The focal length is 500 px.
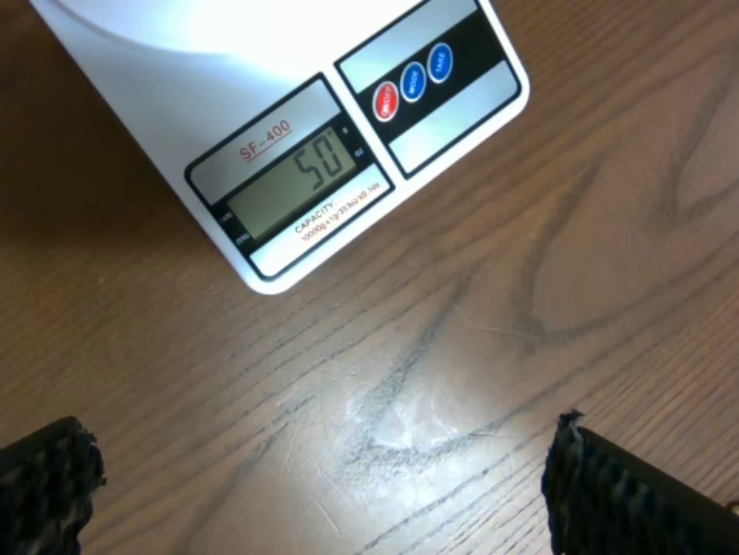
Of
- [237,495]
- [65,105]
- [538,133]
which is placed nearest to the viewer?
[65,105]

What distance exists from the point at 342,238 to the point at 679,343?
189 millimetres

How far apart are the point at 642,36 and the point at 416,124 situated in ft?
0.45

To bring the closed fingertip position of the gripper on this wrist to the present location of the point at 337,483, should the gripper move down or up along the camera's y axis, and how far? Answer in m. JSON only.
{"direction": "down", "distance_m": 0.060}

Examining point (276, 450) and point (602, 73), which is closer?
point (276, 450)

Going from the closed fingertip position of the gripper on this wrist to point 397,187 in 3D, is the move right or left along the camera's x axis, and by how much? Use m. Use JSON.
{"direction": "right", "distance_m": 0.021}

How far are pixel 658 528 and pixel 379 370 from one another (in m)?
0.16

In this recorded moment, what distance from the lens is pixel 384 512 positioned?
23.4 centimetres

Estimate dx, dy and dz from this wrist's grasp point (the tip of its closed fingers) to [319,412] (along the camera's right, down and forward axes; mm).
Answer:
(-14, 27, 129)

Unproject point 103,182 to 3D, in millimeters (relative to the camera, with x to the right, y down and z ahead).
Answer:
(-110, -39, 197)

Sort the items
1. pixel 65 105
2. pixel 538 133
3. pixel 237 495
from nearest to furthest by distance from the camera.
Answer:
pixel 65 105 → pixel 237 495 → pixel 538 133

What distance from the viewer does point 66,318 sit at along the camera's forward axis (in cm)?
19.5

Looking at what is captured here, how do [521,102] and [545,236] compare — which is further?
[545,236]

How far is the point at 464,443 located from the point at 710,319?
0.15 metres

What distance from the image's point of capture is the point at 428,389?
237 millimetres

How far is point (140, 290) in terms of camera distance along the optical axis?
0.20 meters

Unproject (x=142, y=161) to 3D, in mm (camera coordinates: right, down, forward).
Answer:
(-95, -48, 200)

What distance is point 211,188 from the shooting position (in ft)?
0.62

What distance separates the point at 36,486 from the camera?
7.7cm

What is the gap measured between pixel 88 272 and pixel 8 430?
0.239ft

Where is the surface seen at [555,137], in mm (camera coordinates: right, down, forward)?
(88, -67, 248)

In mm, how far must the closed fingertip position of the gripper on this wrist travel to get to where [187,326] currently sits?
133

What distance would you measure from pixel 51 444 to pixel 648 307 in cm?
27.0

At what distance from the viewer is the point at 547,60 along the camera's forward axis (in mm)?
245

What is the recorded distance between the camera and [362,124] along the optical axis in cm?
20.3

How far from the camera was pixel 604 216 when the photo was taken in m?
0.26
